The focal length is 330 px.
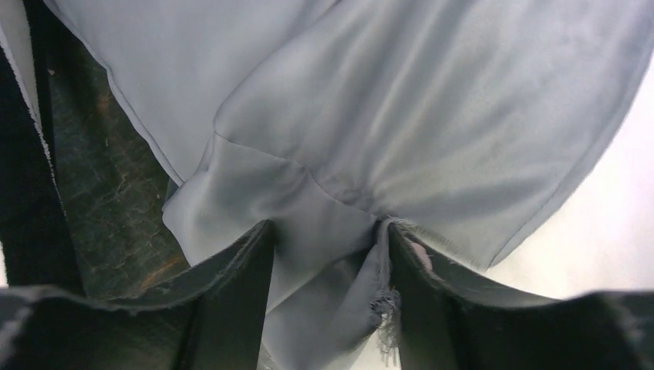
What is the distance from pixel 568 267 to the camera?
5.34 inches

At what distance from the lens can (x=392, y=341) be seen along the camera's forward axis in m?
0.139

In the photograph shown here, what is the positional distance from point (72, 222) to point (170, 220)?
246mm

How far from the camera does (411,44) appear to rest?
4.98 inches

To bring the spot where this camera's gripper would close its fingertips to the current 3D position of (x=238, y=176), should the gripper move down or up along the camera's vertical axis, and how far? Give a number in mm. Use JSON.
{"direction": "up", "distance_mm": 22}

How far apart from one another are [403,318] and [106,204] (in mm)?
332

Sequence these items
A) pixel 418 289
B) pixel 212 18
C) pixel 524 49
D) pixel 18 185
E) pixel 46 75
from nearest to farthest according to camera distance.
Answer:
pixel 418 289
pixel 524 49
pixel 212 18
pixel 18 185
pixel 46 75

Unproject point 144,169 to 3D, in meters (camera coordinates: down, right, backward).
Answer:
(-0.016, -0.186, -0.329)

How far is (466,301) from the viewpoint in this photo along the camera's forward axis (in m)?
0.062

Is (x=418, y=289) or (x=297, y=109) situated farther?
(x=297, y=109)

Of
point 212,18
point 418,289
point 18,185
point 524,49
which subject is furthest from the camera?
point 18,185

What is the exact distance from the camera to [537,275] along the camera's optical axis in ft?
0.450

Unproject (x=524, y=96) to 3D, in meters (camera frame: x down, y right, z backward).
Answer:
(-0.035, 0.075, -0.128)

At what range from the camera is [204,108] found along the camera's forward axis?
0.518 feet

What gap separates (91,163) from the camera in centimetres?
32.7

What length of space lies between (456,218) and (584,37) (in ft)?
0.280

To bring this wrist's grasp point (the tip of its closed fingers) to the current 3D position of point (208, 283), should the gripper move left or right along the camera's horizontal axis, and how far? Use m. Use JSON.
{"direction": "left", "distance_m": 0.028}

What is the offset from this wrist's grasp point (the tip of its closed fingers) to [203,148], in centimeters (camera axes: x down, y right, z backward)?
(-3.7, -6.1, -1.2)

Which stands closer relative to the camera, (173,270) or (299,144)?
(299,144)

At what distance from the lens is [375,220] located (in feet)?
0.453

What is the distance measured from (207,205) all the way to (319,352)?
8.0 centimetres

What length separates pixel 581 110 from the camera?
12.9 centimetres

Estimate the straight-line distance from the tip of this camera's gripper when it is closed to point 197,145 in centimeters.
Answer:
7.7

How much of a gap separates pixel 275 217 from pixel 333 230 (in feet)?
0.083

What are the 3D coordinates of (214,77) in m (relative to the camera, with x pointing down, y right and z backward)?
(-0.050, -0.055, -0.154)

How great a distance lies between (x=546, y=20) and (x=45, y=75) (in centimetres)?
41.2
